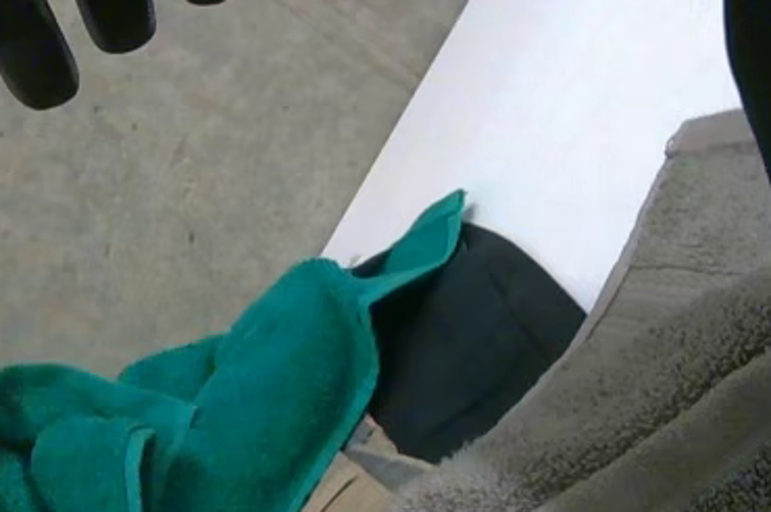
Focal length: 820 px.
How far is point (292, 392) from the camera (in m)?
0.386
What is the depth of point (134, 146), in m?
0.633
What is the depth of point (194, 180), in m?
0.652
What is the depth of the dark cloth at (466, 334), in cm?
40.1
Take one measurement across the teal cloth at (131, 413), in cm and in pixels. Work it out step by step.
True size ≈ 13.8 cm
Opposite edges: (32, 366), (304, 497)
Apparent size = √((304 − 32)² + (497 − 366)²) = 302 px
